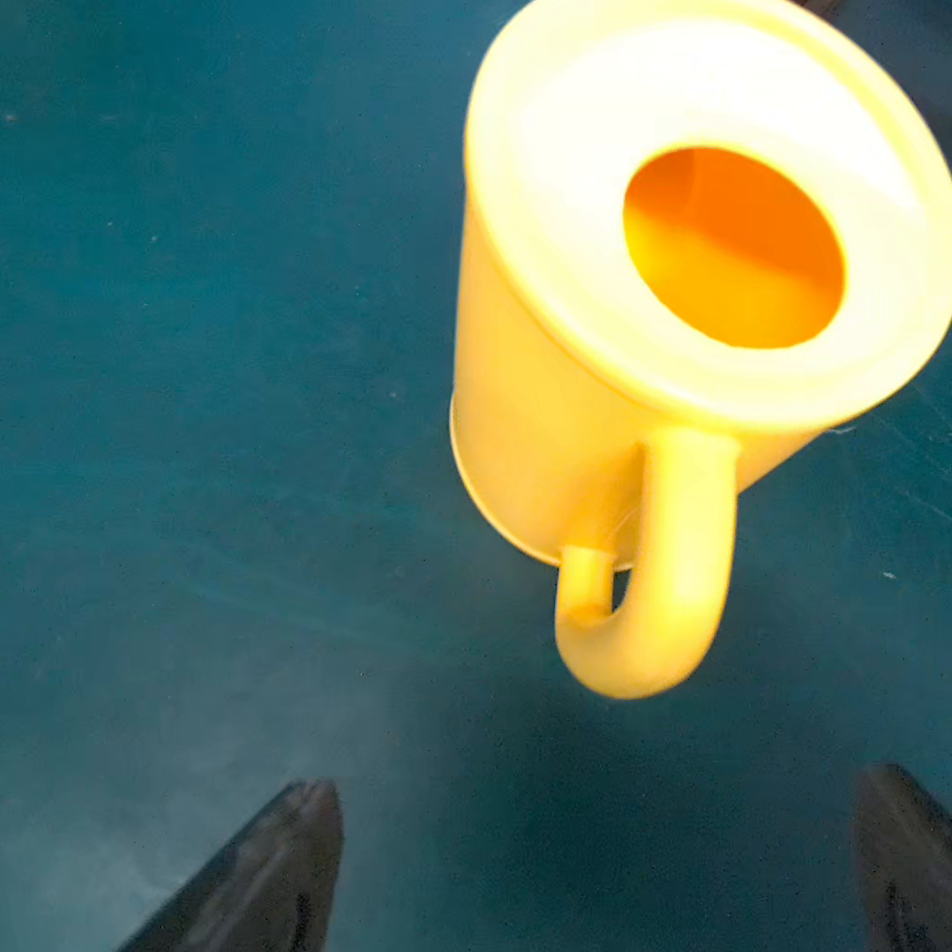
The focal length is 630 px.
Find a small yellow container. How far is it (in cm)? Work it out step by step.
Pixel: (611, 386)
Edge pixels: (466, 171), (815, 435)
Size in the image = √((815 - 466)² + (435 - 171)²) = 438 px
Physical size ≈ 7.6 cm
Distance from the camera = focal length × physical size / size in the image = 630 × 7.6 / 438 = 10.9 cm
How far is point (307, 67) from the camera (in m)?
0.258
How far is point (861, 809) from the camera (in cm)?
9.7
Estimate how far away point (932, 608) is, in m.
0.231
